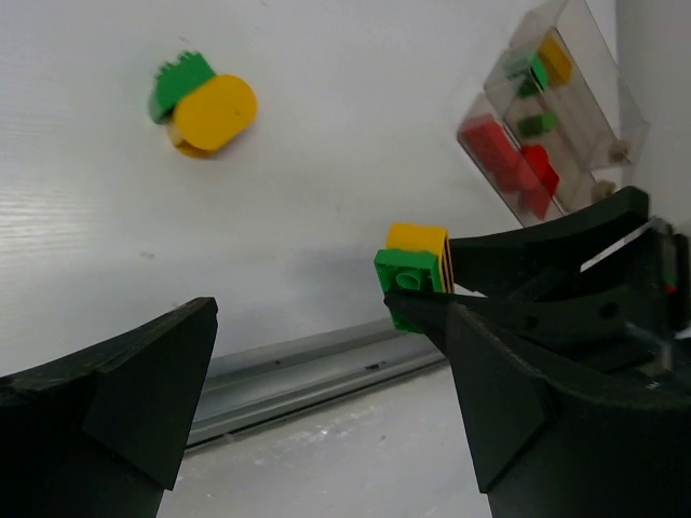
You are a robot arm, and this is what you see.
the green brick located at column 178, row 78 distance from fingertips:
0.216 m
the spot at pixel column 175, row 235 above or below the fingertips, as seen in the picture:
above
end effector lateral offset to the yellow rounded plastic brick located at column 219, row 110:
0.083 m left
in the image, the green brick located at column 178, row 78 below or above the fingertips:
above
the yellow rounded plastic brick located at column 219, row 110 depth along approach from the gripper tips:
0.184 m
